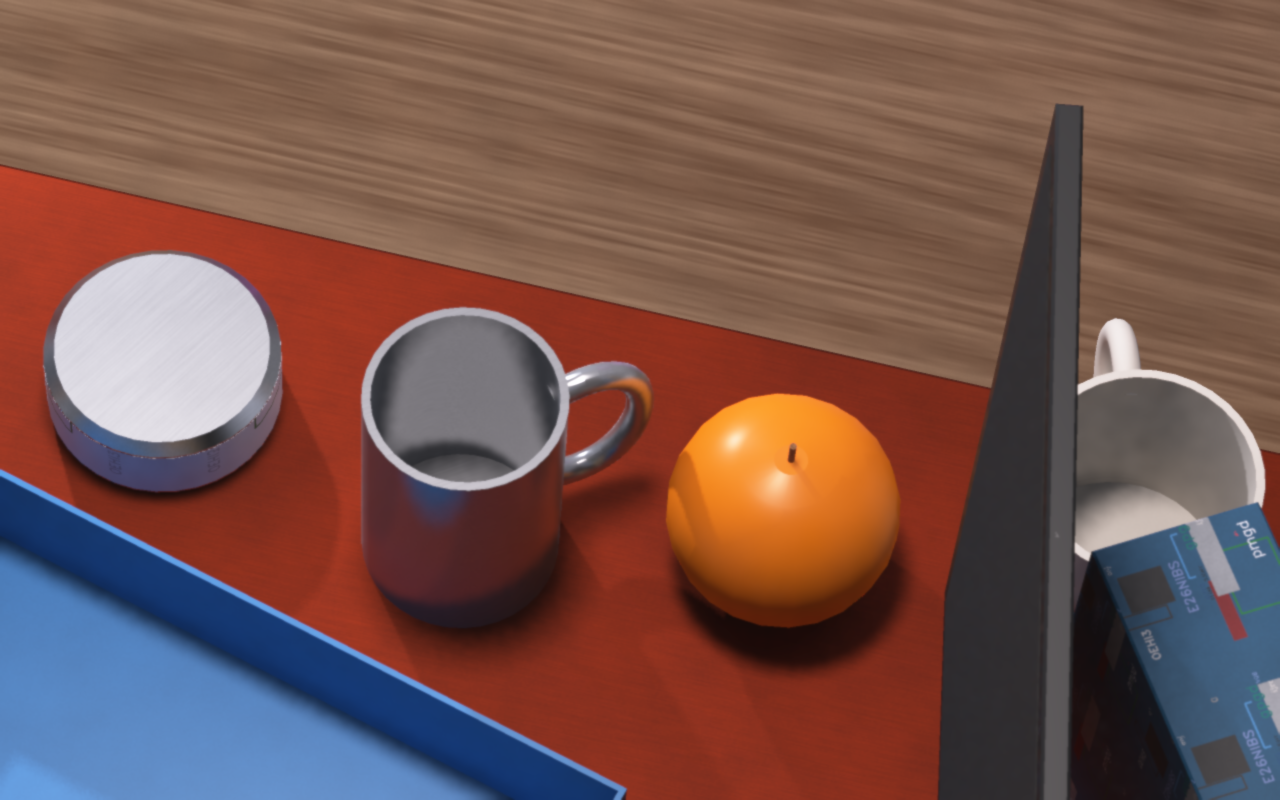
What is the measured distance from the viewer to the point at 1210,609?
158.7 cm

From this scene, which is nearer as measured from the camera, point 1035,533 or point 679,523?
point 1035,533

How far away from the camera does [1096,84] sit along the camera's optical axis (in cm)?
279.1

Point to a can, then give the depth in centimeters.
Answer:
[163,370], 180.4 centimeters

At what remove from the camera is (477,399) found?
1792mm

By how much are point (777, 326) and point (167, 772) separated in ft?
3.240

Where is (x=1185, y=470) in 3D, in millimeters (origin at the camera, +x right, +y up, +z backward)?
(195, -25, -1812)

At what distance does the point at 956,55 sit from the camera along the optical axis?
2795 millimetres

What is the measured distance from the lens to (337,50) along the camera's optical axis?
2.778 meters

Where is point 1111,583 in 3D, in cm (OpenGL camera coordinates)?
(14.8, -5.8, -158.9)

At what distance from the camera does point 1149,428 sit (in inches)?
70.79

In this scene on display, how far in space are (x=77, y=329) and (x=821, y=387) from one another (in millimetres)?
272

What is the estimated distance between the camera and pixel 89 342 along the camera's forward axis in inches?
71.18

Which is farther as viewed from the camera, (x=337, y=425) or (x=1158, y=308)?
(x=1158, y=308)

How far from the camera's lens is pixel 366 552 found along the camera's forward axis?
1.800 m

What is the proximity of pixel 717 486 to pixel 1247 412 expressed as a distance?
3.242 feet

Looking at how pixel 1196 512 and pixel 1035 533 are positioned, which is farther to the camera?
pixel 1196 512

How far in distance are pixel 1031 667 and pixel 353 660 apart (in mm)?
418
